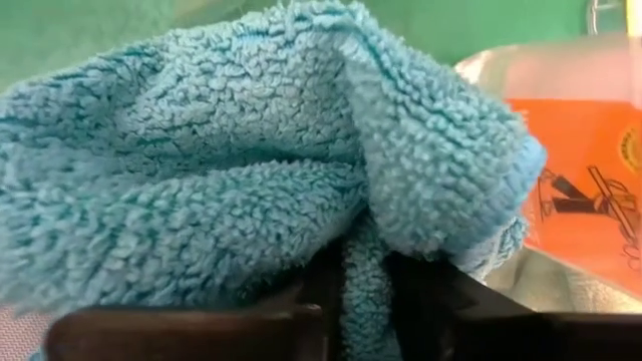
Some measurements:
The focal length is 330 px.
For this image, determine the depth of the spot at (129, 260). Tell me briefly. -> In this image, the depth of the spot at (129, 260) is roughly 6.9 centimetres.
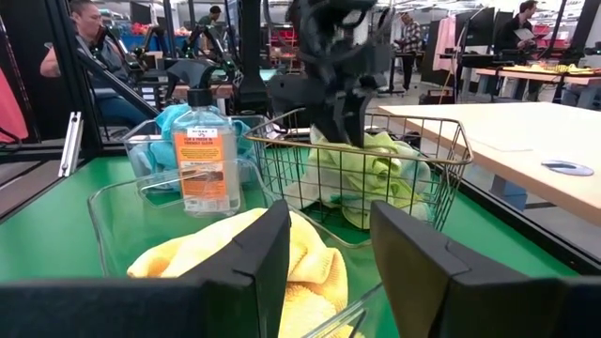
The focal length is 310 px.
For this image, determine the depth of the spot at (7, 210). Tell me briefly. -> In this image, the depth of the spot at (7, 210) is roughly 47.1 centimetres.
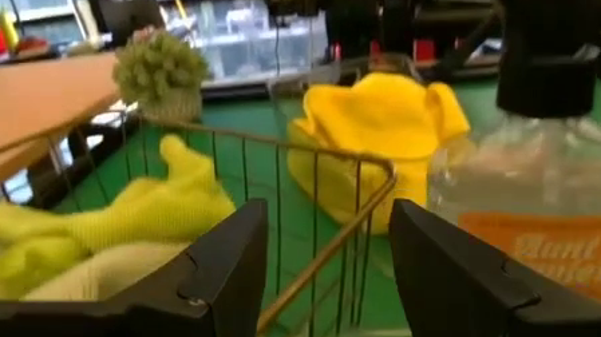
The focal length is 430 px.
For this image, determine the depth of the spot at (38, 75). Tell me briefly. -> In this image, the depth of the spot at (38, 75) is roughly 113.9 centimetres.
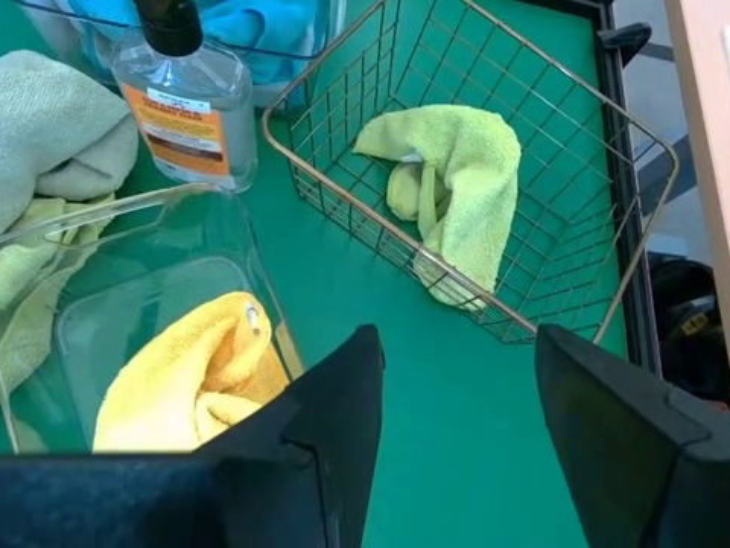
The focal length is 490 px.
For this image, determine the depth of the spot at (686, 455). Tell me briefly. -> In this image, the depth of the spot at (686, 455) is roughly 5.3 centimetres.
